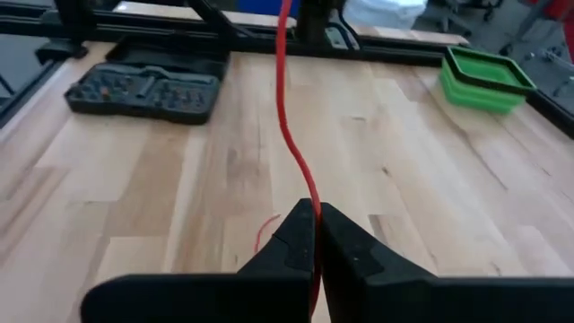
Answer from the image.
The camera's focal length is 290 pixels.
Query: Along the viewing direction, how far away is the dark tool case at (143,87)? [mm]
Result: 340 millimetres
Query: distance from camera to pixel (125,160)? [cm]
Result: 28.4 centimetres
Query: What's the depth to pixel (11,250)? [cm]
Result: 21.0 centimetres
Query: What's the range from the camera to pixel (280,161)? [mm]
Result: 311 millimetres
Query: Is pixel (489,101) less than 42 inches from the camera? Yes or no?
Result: Yes
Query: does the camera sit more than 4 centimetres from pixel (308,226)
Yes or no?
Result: Yes
